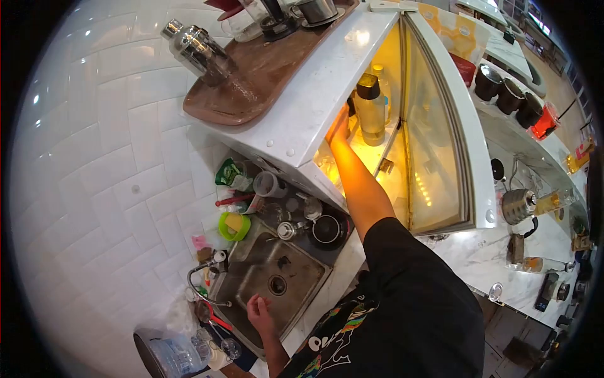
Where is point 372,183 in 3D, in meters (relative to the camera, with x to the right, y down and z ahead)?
(0.137, -0.026, 0.389)

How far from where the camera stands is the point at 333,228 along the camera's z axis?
2.100 ft

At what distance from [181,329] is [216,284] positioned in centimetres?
31.4

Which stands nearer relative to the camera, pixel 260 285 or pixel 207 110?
pixel 207 110

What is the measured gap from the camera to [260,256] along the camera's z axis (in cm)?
87.6

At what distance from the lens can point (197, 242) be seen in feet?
2.091

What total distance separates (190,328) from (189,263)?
1.042ft

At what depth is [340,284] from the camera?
2.023ft

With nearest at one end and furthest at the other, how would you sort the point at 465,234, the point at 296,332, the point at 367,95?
the point at 367,95 < the point at 465,234 < the point at 296,332

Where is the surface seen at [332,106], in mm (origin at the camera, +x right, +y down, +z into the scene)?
(32, -112, 222)

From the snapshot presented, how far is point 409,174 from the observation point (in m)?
0.590

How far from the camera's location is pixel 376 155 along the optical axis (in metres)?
0.624

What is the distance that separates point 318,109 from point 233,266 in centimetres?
83.2

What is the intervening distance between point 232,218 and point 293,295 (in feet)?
1.577

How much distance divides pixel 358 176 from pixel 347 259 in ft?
1.101

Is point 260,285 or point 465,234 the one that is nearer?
point 465,234

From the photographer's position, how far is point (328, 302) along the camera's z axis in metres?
0.615

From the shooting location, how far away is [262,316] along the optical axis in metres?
0.463

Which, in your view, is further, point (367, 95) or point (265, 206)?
point (265, 206)

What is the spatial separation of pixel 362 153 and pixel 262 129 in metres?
0.475

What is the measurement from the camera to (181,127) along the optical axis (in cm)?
48.1

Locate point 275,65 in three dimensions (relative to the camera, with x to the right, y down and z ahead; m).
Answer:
(-0.053, -0.224, 0.276)

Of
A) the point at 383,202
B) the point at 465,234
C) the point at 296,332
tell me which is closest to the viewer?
the point at 383,202
